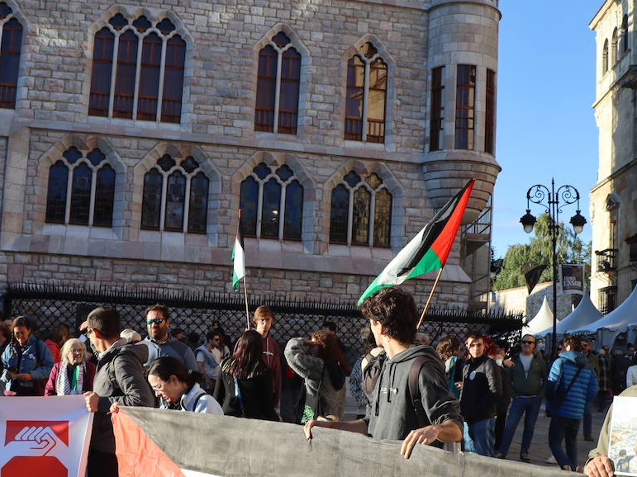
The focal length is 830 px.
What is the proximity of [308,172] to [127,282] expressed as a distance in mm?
5800

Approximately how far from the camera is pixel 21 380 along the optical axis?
807cm

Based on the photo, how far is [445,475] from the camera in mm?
3341

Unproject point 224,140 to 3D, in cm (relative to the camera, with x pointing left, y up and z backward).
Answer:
(258, 266, -2284)

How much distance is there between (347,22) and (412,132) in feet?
11.8

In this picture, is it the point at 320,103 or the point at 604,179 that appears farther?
the point at 604,179

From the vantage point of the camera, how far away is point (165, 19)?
23.2m

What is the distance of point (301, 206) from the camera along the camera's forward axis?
23.4 meters

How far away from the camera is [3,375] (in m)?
8.34

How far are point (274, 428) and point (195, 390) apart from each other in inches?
38.8

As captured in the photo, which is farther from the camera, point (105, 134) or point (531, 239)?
point (531, 239)

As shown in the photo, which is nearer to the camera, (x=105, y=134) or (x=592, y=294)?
(x=105, y=134)

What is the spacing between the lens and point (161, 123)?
22917mm

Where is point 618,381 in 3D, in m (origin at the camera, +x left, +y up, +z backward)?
(-6.95, -3.32, -18.96)

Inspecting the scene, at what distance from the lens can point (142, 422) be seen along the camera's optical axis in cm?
464

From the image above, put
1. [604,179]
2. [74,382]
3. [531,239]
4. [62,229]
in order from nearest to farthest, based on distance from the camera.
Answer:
[74,382] < [62,229] < [604,179] < [531,239]

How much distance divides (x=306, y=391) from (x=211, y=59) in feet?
54.4

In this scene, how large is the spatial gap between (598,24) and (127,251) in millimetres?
29109

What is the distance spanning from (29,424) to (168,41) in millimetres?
19478

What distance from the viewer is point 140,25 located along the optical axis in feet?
75.8

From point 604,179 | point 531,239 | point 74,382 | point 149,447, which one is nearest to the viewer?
point 149,447

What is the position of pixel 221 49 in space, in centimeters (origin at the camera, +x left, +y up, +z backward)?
(269, 518, -2315)

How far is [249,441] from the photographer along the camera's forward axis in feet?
13.6
